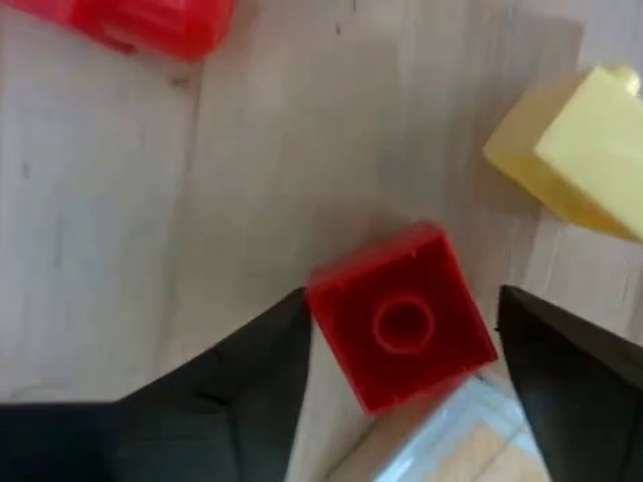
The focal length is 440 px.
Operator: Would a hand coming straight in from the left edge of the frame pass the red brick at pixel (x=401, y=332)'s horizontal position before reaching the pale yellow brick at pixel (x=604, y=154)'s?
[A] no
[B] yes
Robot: B
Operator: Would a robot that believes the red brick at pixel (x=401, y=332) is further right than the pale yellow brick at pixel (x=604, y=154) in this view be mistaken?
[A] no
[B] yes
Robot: B
